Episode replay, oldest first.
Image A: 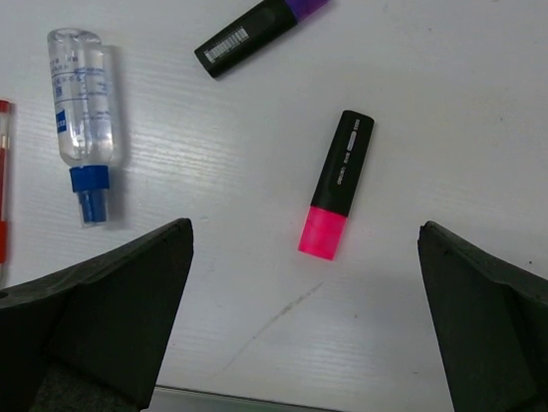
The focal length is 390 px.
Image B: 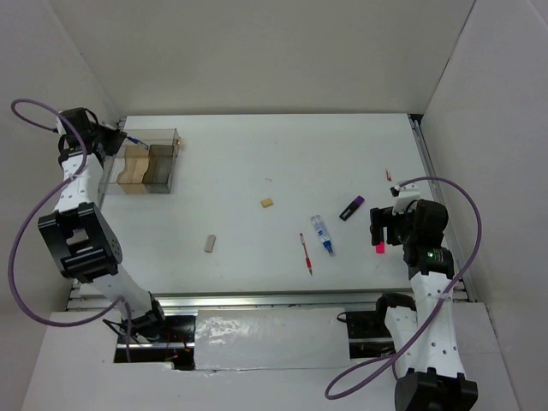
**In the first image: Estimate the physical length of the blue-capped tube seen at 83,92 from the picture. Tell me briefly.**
12.9 cm.

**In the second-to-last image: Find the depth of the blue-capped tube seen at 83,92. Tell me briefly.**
Roughly 25.2 cm.

